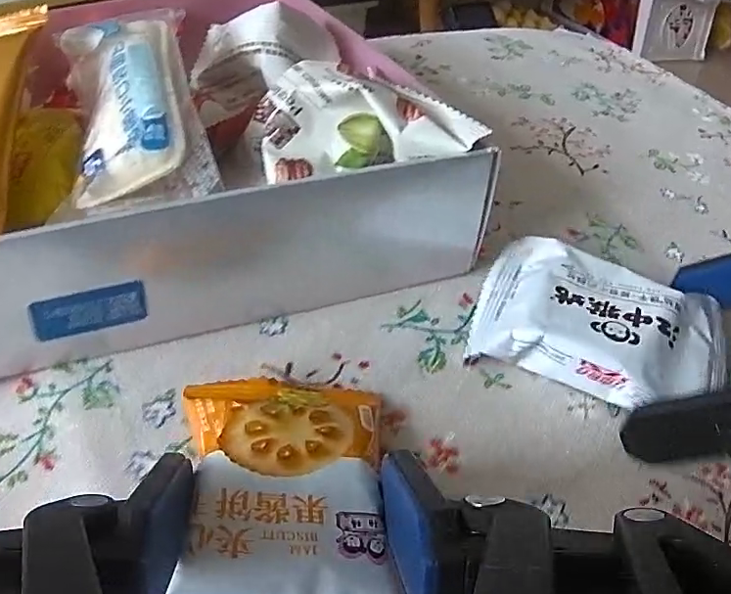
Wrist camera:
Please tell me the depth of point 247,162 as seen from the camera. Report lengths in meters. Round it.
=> I'd estimate 0.23 m.
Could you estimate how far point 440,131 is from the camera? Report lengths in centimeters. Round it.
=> I'd say 21 cm.
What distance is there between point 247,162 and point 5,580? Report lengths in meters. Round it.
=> Approximately 0.17 m.
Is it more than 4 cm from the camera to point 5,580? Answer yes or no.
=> Yes.
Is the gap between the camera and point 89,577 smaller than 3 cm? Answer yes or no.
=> No.
